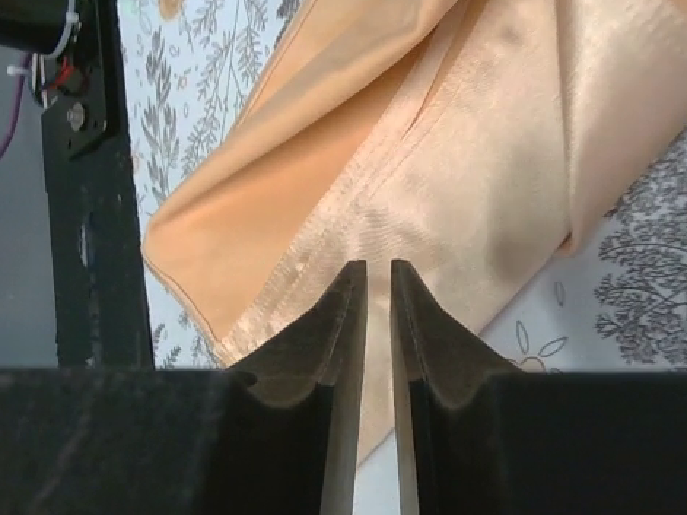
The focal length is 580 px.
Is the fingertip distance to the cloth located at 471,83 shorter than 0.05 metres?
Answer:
No.
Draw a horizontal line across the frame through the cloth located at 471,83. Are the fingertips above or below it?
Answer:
Below.
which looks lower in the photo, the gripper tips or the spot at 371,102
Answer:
The gripper tips.
